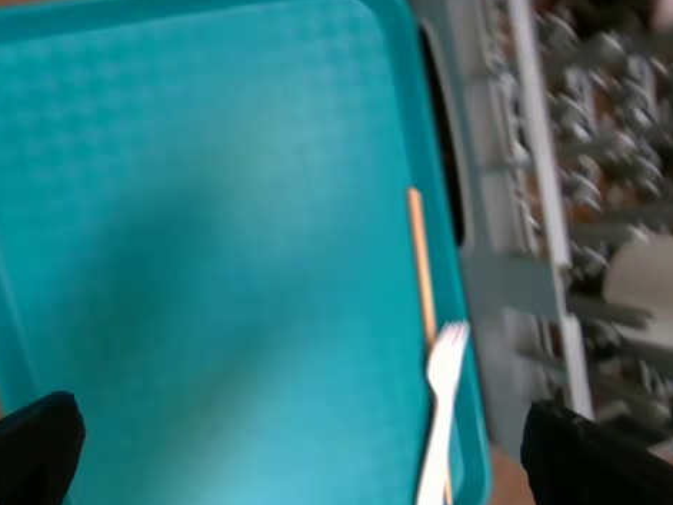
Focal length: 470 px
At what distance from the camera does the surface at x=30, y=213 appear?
About 27 cm.

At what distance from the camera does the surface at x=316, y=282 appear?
About 32 cm.

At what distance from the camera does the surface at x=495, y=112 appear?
About 27 cm.

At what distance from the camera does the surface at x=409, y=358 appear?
About 34 cm.

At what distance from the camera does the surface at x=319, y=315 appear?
About 32 cm.

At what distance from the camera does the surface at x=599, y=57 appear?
About 33 cm.

